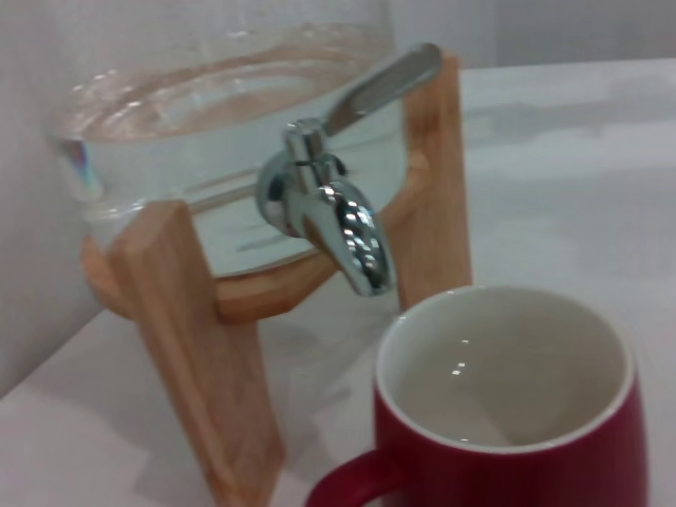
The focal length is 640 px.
Operator: Tell me if point (154, 334) is farther away than point (117, 224). True or false?
Robot: False
Operator: At which pixel can you see a faucet, and how far away, in centimetres? If it isn't there, say "none".
Robot: (338, 222), 19.9 centimetres
Operator: What's the z-distance of point (179, 430) from the camera (centimetres)?
Robot: 32.4
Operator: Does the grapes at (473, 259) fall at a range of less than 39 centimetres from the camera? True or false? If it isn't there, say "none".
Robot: none
